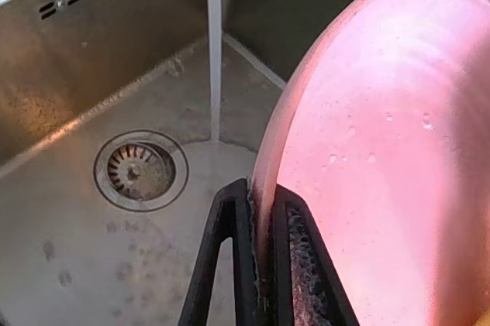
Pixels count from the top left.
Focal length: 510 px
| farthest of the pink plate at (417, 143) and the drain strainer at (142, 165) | The drain strainer. |
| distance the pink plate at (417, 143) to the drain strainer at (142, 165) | 44.1 cm. |
